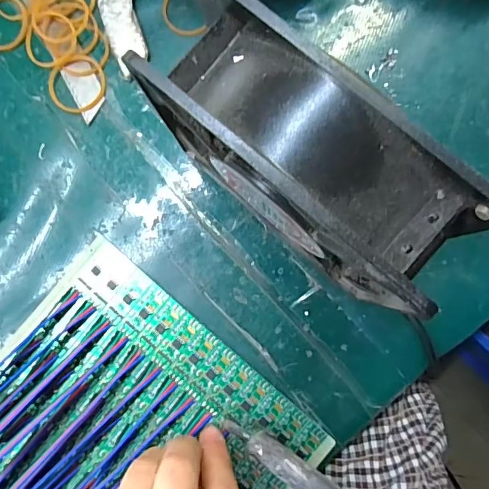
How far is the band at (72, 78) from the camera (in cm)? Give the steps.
Endpoints: (86, 55), (87, 121)
Actual span: about 3.8 cm
Span in the image = sqrt((87 - 86)^2 + (121 - 55)^2) = 66 px
Focal length: about 440 px
Depth = focal length * actual span / span in the image = 440 * 3.8 / 66 = 25.3 cm
